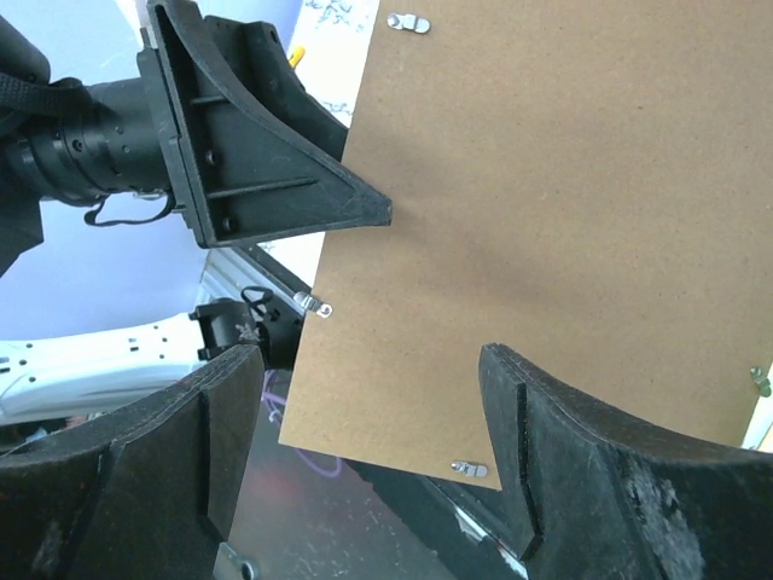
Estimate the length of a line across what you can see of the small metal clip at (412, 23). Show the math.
True span ≈ 2.3 cm
Edge pixels: (388, 19), (430, 26)
Apparent span = √((430 - 388)² + (26 - 19)²) = 43 px
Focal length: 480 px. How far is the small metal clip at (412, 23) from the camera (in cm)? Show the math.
Depth = focal length × true span / apparent span = 480 × 2.3 / 43 = 25.7 cm
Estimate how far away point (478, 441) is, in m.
0.301
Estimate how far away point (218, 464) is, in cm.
11.1
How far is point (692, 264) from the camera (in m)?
0.298
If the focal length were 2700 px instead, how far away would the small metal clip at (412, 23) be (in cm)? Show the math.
Depth = focal length × true span / apparent span = 2700 × 2.3 / 43 = 144.4 cm
